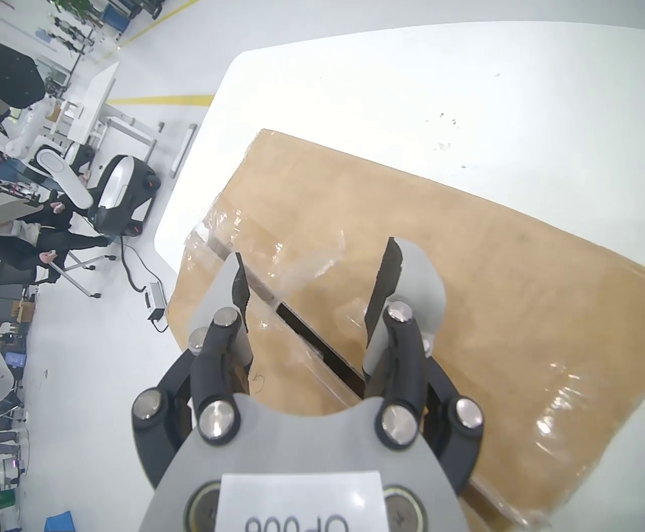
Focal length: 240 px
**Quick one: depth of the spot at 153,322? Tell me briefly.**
The depth is 1.71 m.

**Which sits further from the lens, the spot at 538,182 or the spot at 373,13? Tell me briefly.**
Probably the spot at 373,13.

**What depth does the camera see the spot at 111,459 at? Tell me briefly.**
Depth: 1.66 m.

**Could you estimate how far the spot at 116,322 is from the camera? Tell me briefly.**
It's 1.99 m away.

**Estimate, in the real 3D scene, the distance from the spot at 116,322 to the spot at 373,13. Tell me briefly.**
Looks like 2.81 m.

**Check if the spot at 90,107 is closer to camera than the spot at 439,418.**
No

